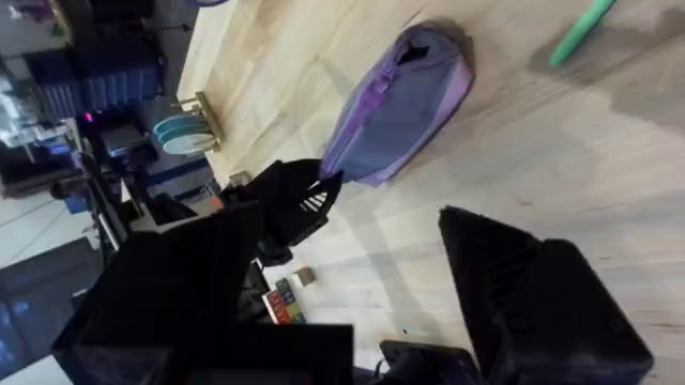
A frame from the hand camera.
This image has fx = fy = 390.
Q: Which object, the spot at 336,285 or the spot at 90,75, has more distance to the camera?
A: The spot at 90,75.
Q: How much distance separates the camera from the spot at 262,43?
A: 61.8 cm.
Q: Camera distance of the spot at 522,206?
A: 37.6 cm.
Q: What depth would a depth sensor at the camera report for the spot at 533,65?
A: 31.6 cm.
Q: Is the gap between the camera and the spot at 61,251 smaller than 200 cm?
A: No.
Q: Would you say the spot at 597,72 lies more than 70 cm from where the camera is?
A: No.
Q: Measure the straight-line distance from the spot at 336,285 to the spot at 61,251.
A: 608.2 cm.
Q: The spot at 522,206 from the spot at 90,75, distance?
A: 405.5 cm.
